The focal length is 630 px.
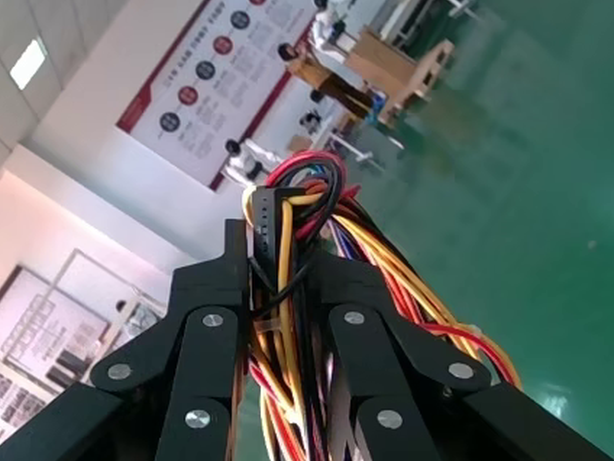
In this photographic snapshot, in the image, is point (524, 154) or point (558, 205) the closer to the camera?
point (558, 205)

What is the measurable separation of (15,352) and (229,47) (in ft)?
15.447

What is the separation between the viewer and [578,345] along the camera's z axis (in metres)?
2.431

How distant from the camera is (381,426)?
96 mm

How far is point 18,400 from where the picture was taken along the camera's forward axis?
7.001 metres

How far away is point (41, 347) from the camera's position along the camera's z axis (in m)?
7.131

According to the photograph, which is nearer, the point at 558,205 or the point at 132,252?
the point at 558,205

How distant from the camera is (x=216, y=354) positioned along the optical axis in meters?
0.110

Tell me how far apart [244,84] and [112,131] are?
183.6 cm

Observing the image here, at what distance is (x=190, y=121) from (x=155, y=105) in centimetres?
49.0

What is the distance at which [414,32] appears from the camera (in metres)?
7.898

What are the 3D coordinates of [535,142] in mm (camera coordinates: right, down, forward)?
(1230, -478, 3603)

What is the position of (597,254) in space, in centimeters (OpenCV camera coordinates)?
(113.6, 9.5, 263.0)

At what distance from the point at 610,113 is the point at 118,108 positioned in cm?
620.4

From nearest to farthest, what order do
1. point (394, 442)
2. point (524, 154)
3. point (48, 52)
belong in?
point (394, 442)
point (524, 154)
point (48, 52)

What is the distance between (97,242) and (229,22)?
3.376m

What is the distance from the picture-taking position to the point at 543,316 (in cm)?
270.2

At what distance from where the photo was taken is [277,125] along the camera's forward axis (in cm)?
826.7

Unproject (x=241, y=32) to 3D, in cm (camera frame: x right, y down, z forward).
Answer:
(-89.3, -262.6, 834.3)

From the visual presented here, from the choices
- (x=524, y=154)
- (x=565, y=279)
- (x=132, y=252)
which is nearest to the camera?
(x=565, y=279)

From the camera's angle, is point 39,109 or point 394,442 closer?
point 394,442

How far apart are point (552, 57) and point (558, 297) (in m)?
1.922

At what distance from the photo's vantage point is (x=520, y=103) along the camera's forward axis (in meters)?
4.060
